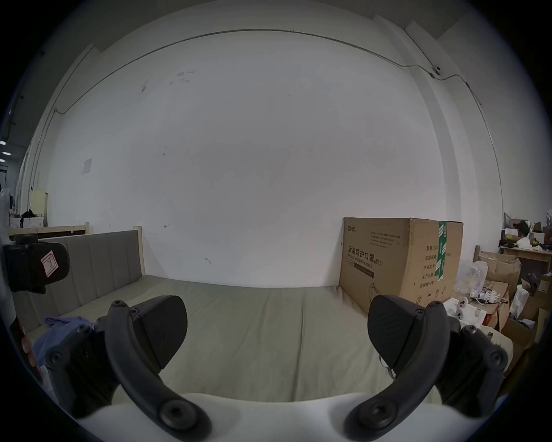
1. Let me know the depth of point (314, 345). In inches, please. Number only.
19.0
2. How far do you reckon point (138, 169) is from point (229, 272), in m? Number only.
1.122
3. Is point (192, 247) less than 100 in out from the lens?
yes
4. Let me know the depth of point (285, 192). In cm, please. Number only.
104.7
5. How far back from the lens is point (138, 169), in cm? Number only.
97.7
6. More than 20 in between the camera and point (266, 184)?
yes
